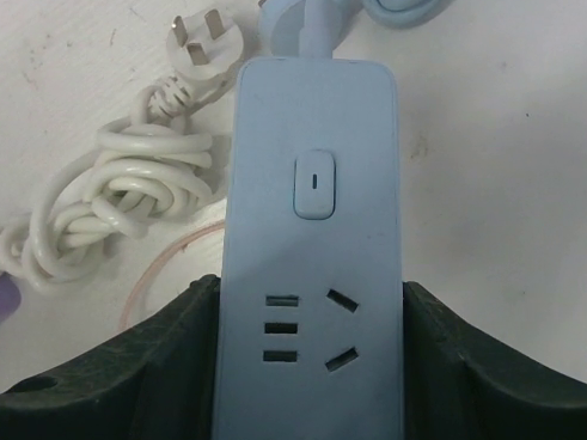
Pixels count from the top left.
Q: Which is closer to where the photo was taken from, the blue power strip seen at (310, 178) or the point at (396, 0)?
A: blue power strip seen at (310, 178)
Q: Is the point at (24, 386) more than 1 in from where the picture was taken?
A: Yes
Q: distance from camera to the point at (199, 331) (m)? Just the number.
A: 0.117
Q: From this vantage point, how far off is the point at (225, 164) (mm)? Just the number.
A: 268
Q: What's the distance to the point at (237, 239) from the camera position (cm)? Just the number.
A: 13.2
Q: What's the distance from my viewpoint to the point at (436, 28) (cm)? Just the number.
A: 24.4
